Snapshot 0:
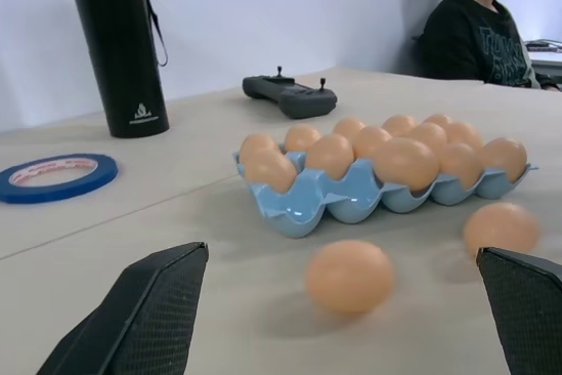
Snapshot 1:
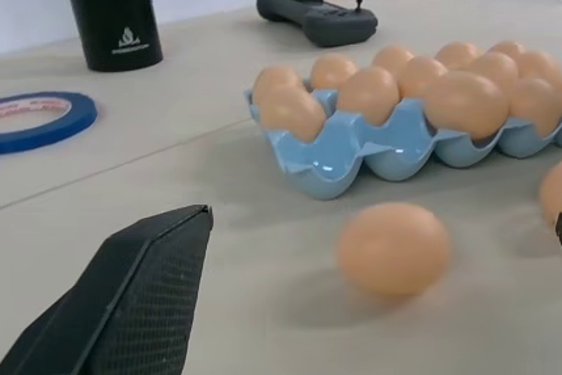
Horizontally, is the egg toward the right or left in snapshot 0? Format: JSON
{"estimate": "right"}

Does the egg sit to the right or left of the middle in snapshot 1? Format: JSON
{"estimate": "right"}

